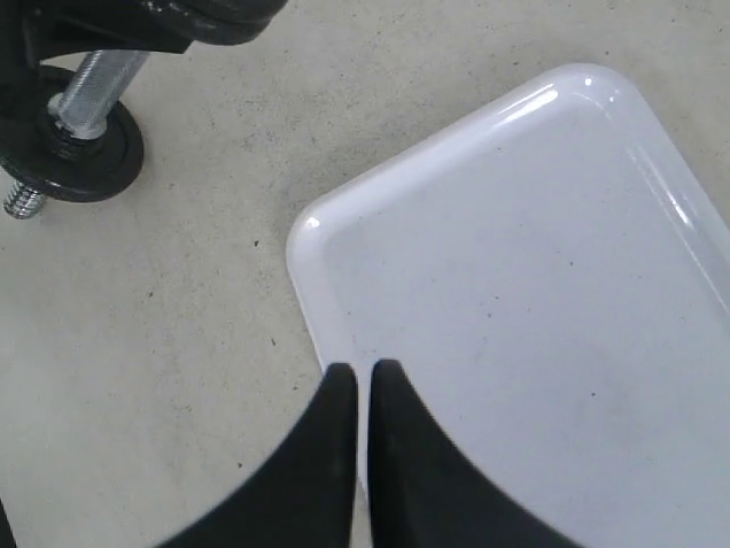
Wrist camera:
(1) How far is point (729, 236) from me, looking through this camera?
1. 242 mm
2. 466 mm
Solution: 1
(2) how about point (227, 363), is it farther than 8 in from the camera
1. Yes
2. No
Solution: 1
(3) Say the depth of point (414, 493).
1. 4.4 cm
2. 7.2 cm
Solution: 2
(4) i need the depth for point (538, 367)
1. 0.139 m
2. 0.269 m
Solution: 2
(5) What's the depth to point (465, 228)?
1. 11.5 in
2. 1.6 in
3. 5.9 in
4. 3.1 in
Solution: 1
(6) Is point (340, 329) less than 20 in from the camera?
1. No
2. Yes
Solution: 2
